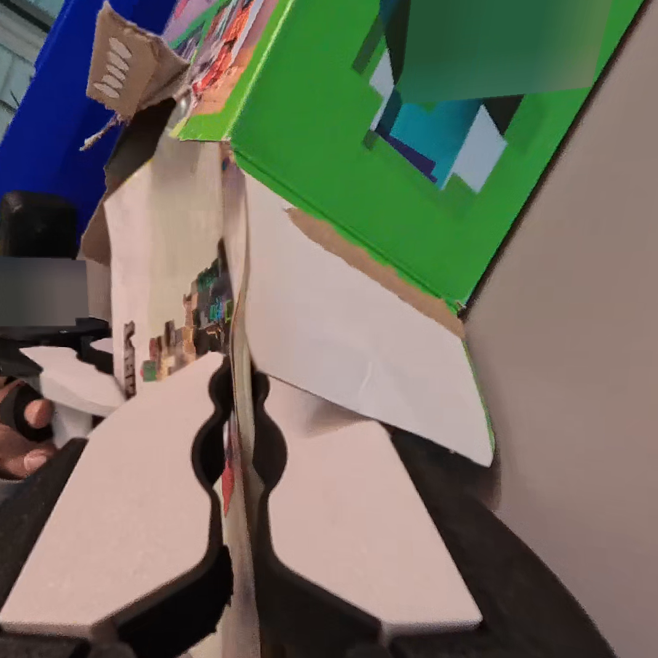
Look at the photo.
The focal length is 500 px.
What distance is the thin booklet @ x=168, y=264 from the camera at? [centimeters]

Roughly 19.3 cm.

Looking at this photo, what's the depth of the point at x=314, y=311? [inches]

Maybe 4.3 in.

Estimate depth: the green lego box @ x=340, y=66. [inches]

About 5.0 in.

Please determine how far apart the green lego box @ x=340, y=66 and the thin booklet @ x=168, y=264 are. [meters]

Just about 0.100 m.

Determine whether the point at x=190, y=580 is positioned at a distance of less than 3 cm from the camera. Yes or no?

No.

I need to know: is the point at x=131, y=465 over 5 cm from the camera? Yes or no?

Yes.

